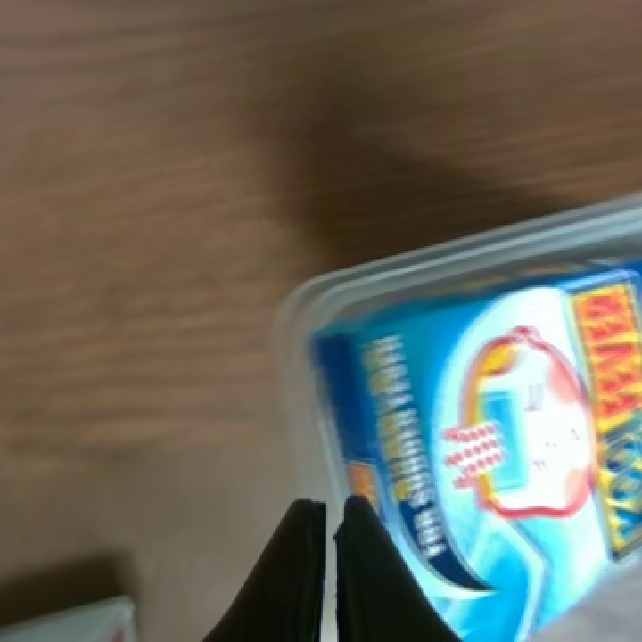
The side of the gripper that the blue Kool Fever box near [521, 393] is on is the right.
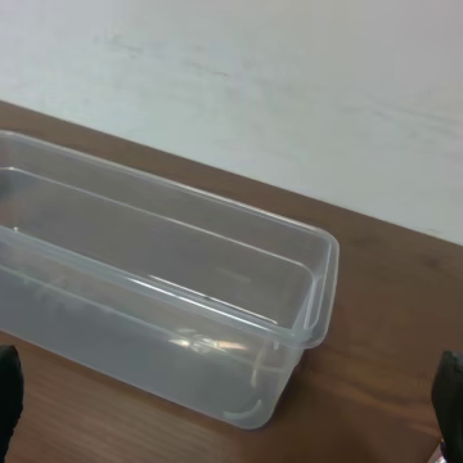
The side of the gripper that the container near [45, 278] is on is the left.
